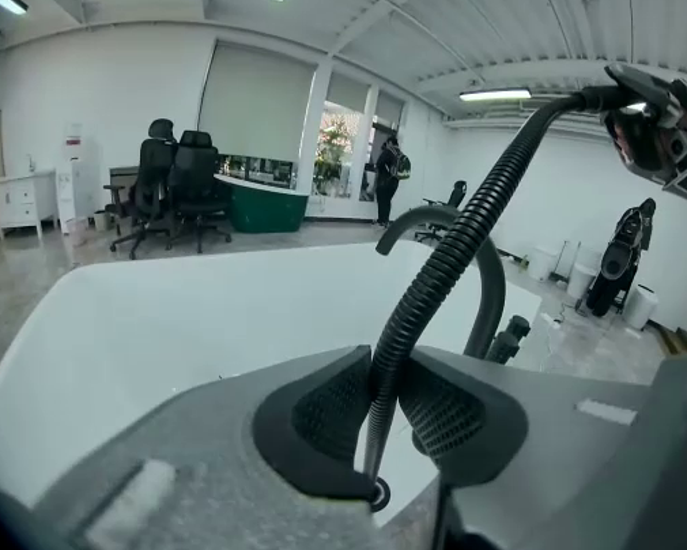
[request] camera to the spot at pixel (250, 116) distance pls
[reply] about 8.0 feet
[request] Judging by depth only, is the spot at pixel (538, 264) nearer to the viewer than the spot at pixel (493, 354)? (Y/N)
[reply] N
[request] I'm trying to tell which is farther from the camera, the spot at pixel (335, 108) or the spot at pixel (208, 150).
[reply] the spot at pixel (335, 108)
[request] For the log: distance between the spot at pixel (335, 108) and the spot at pixel (301, 331)?
[reply] about 11.6 feet
[request] Is the spot at pixel (570, 236) nearer to the camera than the spot at pixel (301, 331), or the other way round?
[reply] the spot at pixel (301, 331)
